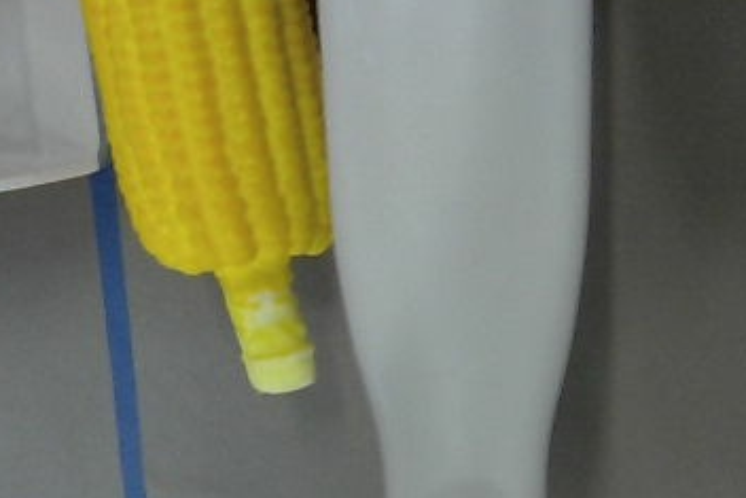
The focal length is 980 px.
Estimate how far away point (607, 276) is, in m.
0.209
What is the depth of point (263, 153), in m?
0.201
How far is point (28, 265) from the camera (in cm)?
31.3
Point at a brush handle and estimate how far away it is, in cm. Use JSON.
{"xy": [460, 295], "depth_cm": 11.5}
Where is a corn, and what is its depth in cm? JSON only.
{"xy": [204, 43], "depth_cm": 19.8}
